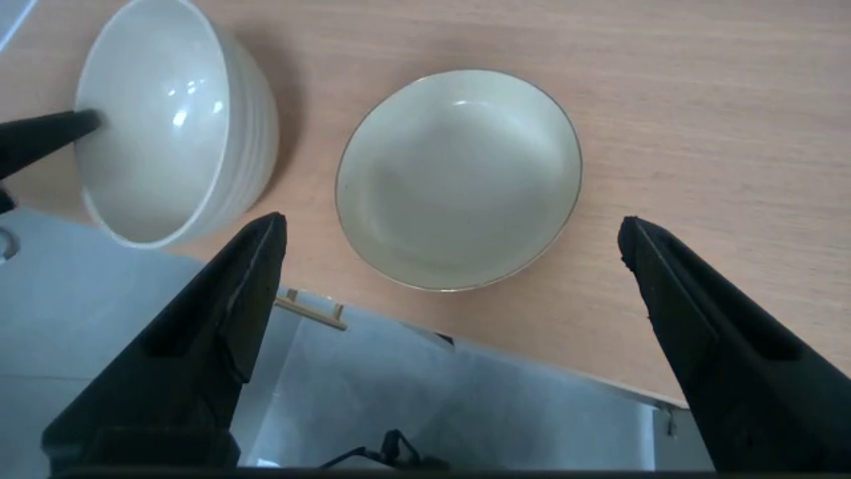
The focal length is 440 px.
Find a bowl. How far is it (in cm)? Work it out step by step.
Position in the image: (459, 174)
Edge pixels: (338, 210), (578, 150)
Span in the image = sqrt((578 - 338)^2 + (210 - 150)^2) = 247 px
Actual span: about 13.6 cm
Depth = focal length * actual span / span in the image = 440 * 13.6 / 247 = 24.2 cm
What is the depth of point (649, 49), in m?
0.247
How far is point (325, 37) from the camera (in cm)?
31.2
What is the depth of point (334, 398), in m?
1.015
